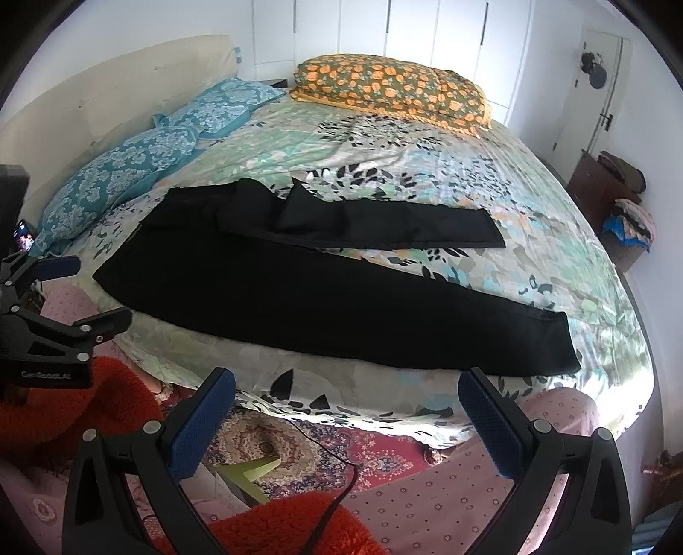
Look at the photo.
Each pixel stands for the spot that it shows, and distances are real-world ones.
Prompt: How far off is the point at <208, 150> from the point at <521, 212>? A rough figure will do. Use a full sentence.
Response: The Euclidean distance from the point at <521, 212> to the point at <208, 150> measures 104 cm.

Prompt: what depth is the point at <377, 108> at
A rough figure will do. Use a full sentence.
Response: From where the picture was taken, the point at <377, 108> is about 101 cm away.

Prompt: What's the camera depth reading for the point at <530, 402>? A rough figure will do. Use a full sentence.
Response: Relative to the camera, the point at <530, 402> sits at a depth of 26 cm.

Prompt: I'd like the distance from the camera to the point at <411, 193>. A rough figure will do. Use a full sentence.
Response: Seen from the camera, the point at <411, 193> lies at a depth of 59 cm.

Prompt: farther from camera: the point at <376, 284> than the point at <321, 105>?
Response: no

